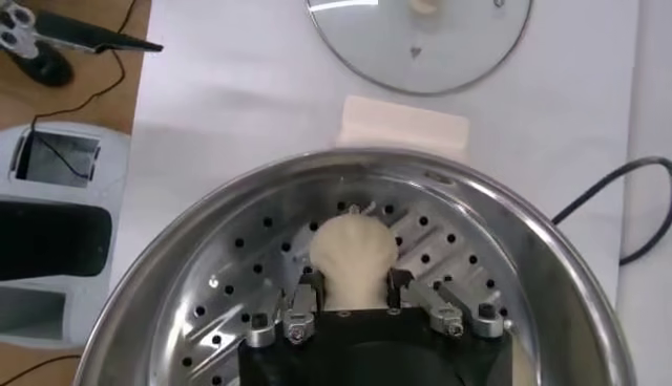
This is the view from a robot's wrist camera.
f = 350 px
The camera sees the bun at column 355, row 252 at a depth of 22.8 centimetres.
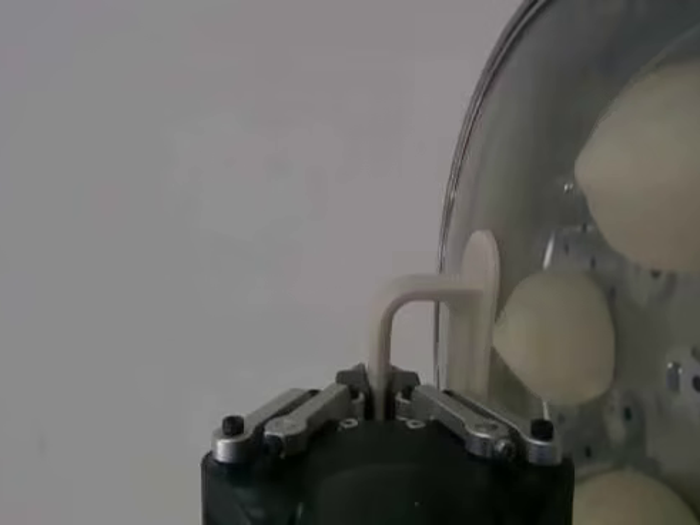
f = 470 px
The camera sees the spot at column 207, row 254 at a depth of 47.8 centimetres.
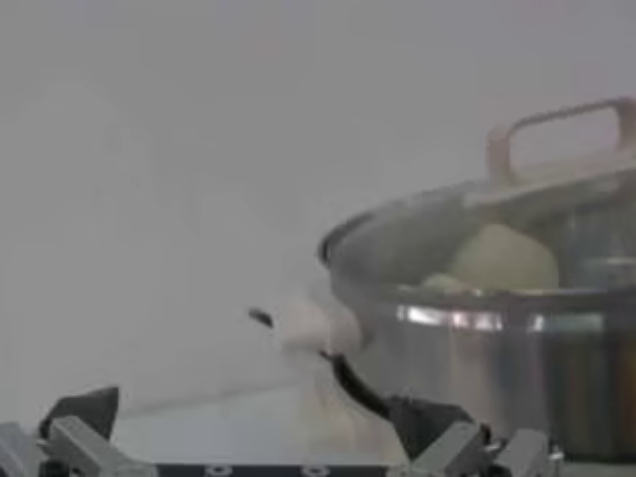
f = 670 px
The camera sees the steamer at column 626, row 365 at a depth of 27.2 centimetres.
